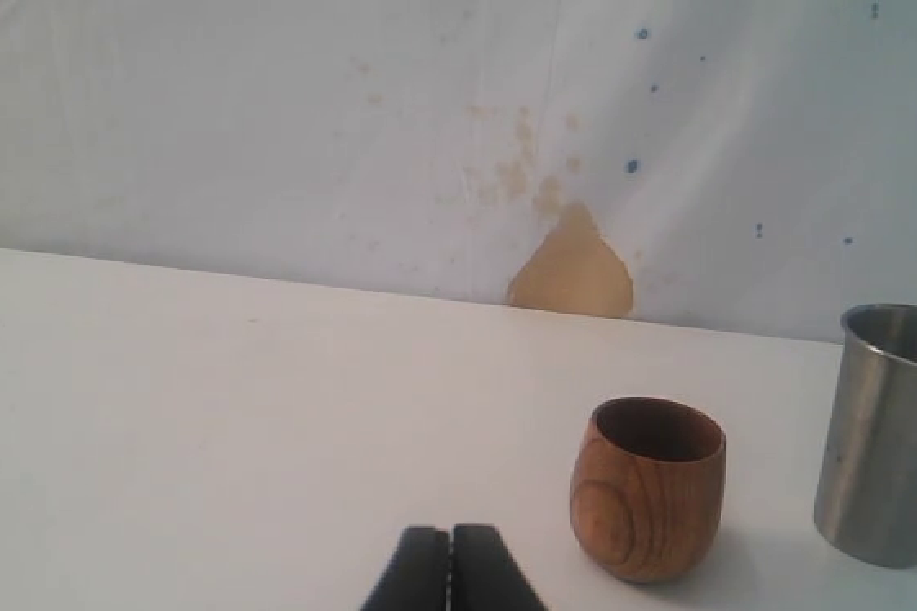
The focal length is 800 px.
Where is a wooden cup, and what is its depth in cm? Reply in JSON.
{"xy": [651, 464], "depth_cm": 30.4}
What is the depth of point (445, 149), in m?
0.58
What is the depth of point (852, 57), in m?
0.51
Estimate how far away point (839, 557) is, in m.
0.36
